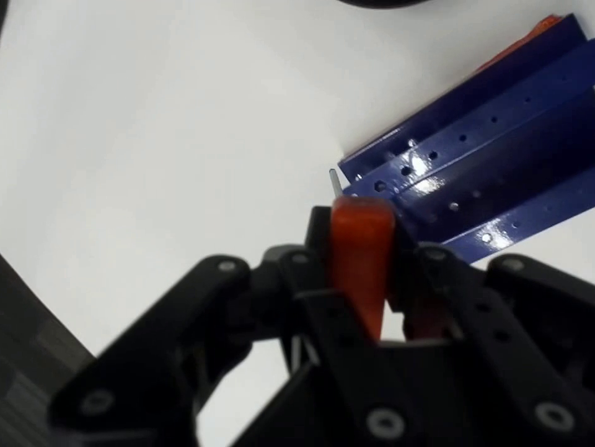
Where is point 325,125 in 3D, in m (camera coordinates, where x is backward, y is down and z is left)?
(-0.398, -0.086, -0.024)

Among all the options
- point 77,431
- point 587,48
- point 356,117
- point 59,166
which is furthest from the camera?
point 59,166

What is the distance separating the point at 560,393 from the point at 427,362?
24 millimetres

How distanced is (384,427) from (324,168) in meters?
0.35

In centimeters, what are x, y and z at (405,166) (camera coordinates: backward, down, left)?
(-33.5, -4.2, -7.9)

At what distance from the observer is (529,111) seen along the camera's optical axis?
0.29 metres

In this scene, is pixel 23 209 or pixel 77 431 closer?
pixel 77 431

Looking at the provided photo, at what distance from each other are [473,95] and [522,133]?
4.2 cm

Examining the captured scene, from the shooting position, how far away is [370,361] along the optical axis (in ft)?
0.26

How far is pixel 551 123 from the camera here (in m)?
0.31

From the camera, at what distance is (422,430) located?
7.2 centimetres

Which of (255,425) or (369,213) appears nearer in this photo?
(255,425)

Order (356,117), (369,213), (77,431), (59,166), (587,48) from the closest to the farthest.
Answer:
(77,431) → (369,213) → (587,48) → (356,117) → (59,166)

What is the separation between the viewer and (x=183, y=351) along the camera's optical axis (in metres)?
0.09

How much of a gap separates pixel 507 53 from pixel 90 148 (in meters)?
0.42

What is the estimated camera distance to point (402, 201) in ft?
1.15

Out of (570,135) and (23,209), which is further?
(23,209)

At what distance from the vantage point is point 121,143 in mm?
480

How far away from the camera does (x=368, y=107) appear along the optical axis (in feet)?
1.26

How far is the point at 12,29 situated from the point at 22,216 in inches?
8.71

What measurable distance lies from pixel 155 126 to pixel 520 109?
0.33 meters

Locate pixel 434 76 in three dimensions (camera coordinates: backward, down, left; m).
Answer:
(-0.357, -0.115, -0.107)

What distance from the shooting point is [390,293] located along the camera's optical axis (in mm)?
115
